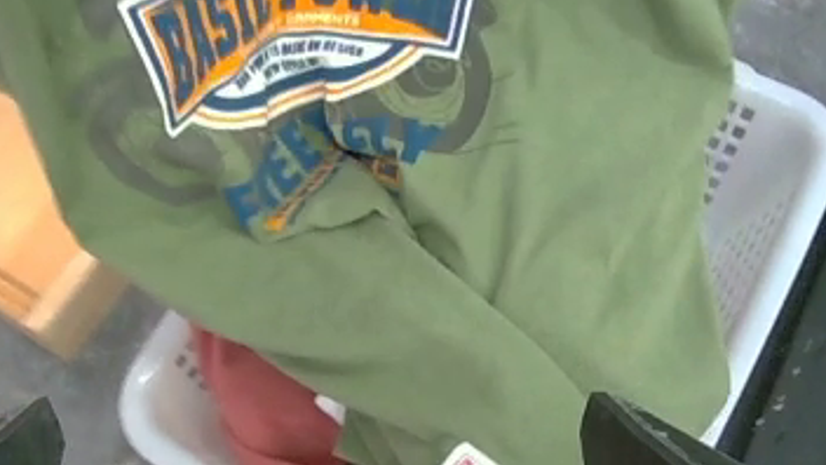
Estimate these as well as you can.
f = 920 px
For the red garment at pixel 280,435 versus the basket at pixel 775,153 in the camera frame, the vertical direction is down.
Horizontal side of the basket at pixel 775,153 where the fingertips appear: left
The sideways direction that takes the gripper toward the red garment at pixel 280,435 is left.
